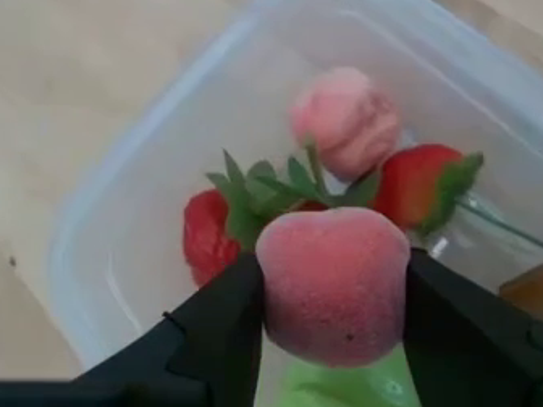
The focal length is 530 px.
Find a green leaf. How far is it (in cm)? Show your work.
Position in the image: (458, 178)
Opposite edges: (421, 233), (473, 154)
Span in the image = sqrt((473 - 421)**2 + (233 - 154)**2) = 95 px
Physical span ~ 2.8 cm
Depth = focal length * physical span / span in the image = 530 * 2.8 / 95 = 15.6 cm
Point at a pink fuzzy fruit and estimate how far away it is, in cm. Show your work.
Position in the image: (332, 254)
Opposite edges: (332, 210), (332, 365)
Span in the image = 365 - 210 = 155 px
Physical span ~ 2.8 cm
Depth = focal length * physical span / span in the image = 530 * 2.8 / 155 = 9.6 cm
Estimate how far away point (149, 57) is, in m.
0.210
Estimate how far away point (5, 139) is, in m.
0.231
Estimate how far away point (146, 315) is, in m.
0.190
